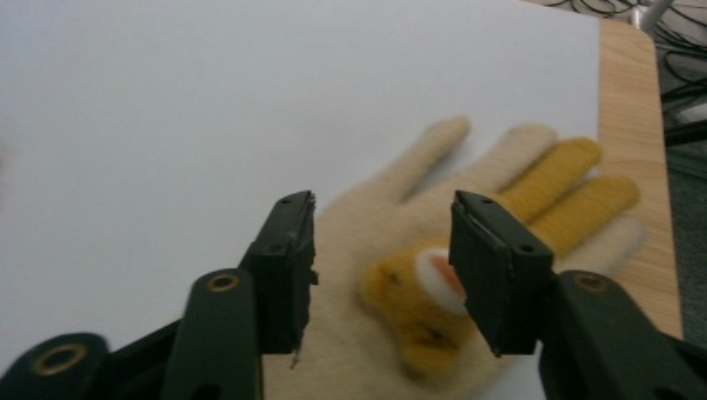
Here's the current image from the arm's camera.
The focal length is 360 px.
Would the spot at (x=54, y=84) be more than 0.1 m from the camera in this shot? Reply YES or NO.
=> YES
Would the wooden table board @ (x=634, y=100) be more than 0.16 m from the camera in this shot? Reply YES or NO.
=> YES
Would the spot at (x=55, y=65) be more than 0.1 m from the camera in this shot? Reply YES or NO.
=> YES
Would the spot at (x=285, y=370) be more than 0.07 m from the camera in this shot? Reply YES or NO.
=> YES
Would the spot at (x=446, y=105) be more than 0.4 m from the camera in this shot? Reply YES or NO.
=> NO
Would the spot at (x=657, y=257) be more than 0.08 m from the camera in this shot? Reply YES or NO.
=> YES
The spot at (x=344, y=144) — depth?
=> 0.192 m
